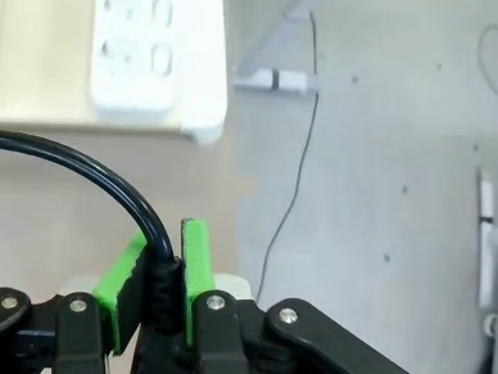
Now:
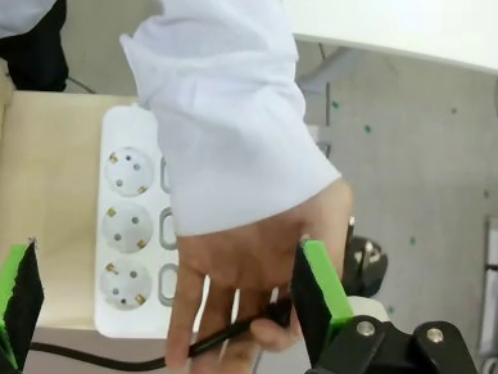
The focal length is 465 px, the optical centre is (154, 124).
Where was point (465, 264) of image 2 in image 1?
[459, 215]
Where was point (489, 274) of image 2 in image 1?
[484, 226]
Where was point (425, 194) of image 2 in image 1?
[415, 144]
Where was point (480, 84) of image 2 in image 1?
[465, 42]
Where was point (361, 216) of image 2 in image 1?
[352, 163]
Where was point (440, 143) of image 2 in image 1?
[427, 96]
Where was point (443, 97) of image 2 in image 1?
[428, 52]
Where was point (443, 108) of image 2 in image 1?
[428, 63]
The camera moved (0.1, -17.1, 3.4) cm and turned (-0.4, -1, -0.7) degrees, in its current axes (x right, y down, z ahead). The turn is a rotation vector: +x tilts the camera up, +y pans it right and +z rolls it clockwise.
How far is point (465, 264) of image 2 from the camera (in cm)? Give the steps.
Same point in image 1: (459, 215)
Lens distortion: too large to triangulate
Estimated depth ≈ 136.6 cm
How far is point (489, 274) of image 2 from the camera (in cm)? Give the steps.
Same point in image 1: (484, 226)
Lens distortion: too large to triangulate
Estimated depth ≈ 133.5 cm
